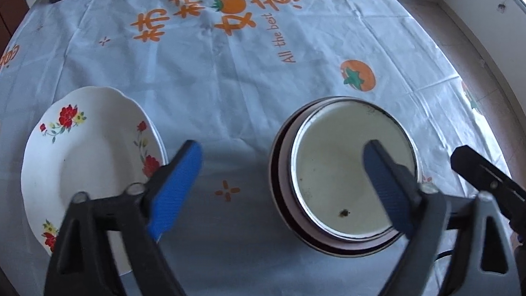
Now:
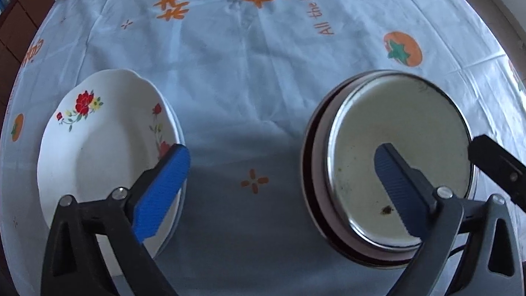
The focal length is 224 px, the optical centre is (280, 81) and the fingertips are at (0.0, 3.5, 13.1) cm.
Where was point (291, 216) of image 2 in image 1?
[261, 221]
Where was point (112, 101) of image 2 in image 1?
[95, 117]
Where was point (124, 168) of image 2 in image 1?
[109, 180]
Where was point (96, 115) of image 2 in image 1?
[80, 129]
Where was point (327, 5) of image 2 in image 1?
[291, 35]
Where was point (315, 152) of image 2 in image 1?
[281, 164]
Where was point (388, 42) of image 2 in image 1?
[344, 70]
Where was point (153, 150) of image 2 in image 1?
[137, 163]
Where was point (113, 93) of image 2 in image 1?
[97, 109]
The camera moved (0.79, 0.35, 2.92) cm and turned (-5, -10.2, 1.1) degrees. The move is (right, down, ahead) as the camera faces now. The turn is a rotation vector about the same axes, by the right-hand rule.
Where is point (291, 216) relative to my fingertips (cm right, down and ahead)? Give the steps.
Same point in image 1: (261, 221)
Lens distortion: too large to triangulate
Depth by eye ≈ 14.7 cm
Right of the camera ≈ 0.8 cm
Down from the camera ≈ 10.2 cm
From the fingertips = (right, down, depth) - fingertips = (0.8, 10.2, 14.7) - (0.0, 3.5, 13.1) = (0.8, 6.7, 1.6) cm
Between the fingers? no
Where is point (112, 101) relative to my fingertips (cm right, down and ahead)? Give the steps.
Same point in image 1: (95, 117)
Lens distortion: too large to triangulate
Depth by eye ≈ 16.6 cm
Right of the camera ≈ -15.9 cm
Down from the camera ≈ 1.9 cm
From the fingertips = (right, down, depth) - fingertips = (-15.9, 1.9, 16.6) - (0.0, 3.5, 13.1) = (-15.9, -1.6, 3.5) cm
Between the fingers? no
